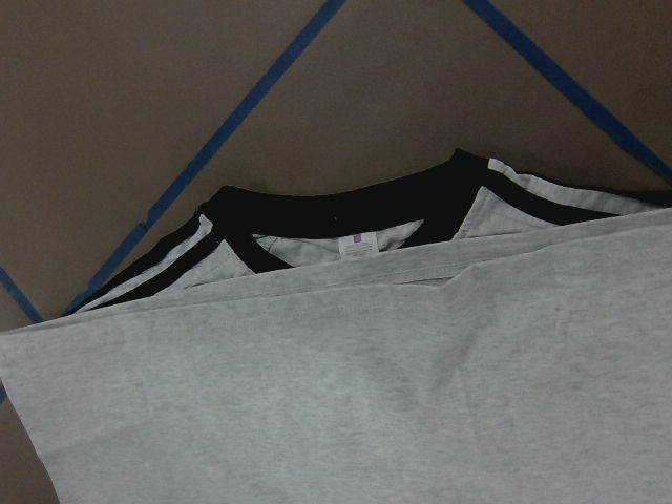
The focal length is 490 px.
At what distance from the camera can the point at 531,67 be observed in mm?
288

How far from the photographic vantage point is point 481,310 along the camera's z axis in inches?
11.82

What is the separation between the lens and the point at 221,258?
1.132 ft

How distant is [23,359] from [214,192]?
0.207 metres

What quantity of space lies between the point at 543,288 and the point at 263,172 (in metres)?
0.195

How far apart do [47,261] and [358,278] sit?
10.02 inches

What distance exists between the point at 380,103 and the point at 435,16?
0.202 ft

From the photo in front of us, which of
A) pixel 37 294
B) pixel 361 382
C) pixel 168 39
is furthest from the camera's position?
pixel 37 294

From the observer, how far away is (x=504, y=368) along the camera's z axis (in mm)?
298

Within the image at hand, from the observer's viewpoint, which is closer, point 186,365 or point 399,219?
point 399,219

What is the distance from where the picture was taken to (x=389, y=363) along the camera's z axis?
31.7 cm

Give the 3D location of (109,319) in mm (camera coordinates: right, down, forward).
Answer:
(-171, 52, 365)

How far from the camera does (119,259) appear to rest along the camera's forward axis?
36.8 cm

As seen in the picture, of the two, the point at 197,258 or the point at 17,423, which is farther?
the point at 17,423

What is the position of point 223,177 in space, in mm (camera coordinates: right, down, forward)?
(-81, -51, 343)

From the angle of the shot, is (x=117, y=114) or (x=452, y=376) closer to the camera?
(x=452, y=376)

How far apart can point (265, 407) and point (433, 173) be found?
19.6 cm

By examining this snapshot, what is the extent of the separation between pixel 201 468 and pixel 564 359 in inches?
10.33

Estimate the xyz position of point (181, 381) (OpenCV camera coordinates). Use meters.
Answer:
(-0.115, 0.097, 0.358)

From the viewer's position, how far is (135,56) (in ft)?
1.165

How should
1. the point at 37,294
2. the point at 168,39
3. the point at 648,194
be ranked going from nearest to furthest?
1. the point at 648,194
2. the point at 168,39
3. the point at 37,294

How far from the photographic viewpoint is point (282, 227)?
0.331m

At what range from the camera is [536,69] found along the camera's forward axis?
11.32 inches
